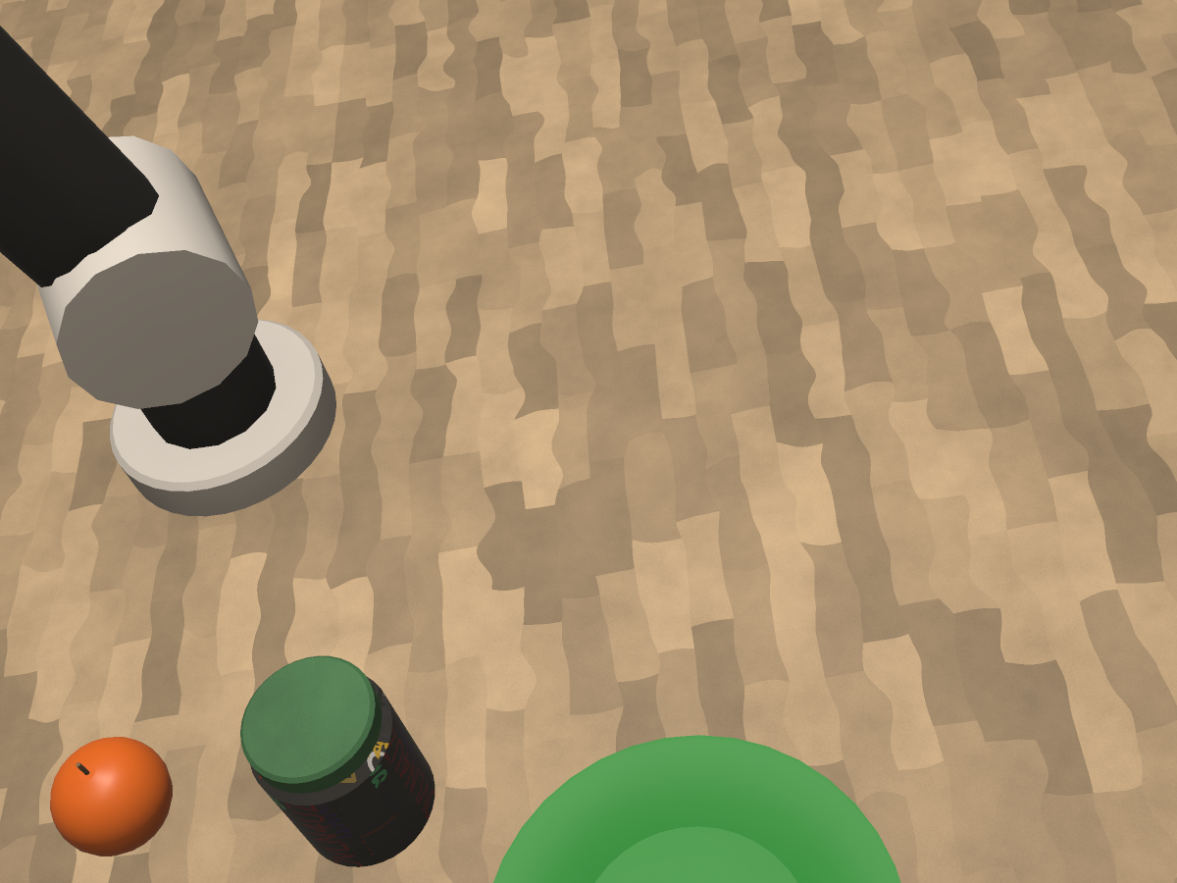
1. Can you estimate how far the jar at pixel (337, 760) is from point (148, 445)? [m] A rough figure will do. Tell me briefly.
Roughly 0.33 m.
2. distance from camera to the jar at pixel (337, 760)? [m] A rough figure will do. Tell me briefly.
Maybe 0.64 m.
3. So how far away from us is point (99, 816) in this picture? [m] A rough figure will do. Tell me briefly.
Approximately 0.70 m.
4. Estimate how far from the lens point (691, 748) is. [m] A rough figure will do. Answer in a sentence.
Point (691, 748) sits about 0.70 m away.
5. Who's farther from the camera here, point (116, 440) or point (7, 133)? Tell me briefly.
Point (116, 440), I'd say.
